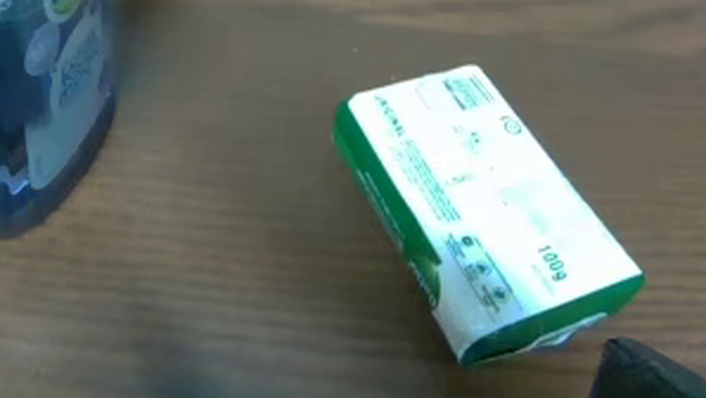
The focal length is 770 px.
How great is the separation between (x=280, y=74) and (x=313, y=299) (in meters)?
0.092

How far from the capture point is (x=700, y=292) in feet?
0.897

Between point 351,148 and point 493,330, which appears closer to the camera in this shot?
point 493,330

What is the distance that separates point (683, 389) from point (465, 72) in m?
0.193

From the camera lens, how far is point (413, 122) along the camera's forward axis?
9.96 inches

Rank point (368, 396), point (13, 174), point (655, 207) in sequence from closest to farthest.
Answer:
point (13, 174)
point (368, 396)
point (655, 207)

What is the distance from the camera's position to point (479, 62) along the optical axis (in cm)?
31.3

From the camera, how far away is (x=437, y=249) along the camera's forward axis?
0.230 m

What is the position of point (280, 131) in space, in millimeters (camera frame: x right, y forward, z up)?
(-26, 273, 24)

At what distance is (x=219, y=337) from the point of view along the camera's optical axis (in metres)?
0.227

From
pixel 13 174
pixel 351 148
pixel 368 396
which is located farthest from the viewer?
pixel 351 148

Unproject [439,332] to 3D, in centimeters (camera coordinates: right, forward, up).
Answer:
(2.4, 24.4, -3.9)

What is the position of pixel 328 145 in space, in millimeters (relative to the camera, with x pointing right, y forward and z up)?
(-9, 274, 19)

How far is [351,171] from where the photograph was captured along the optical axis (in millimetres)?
270

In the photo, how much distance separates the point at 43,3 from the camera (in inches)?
6.80

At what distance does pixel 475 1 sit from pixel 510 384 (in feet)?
0.545

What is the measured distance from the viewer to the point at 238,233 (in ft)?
0.809

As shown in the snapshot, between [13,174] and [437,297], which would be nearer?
[13,174]

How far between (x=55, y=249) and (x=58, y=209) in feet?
0.049

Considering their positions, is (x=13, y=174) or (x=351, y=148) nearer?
(x=13, y=174)

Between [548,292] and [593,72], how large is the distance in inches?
5.07

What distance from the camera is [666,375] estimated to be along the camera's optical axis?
90 millimetres

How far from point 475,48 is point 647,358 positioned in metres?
0.237
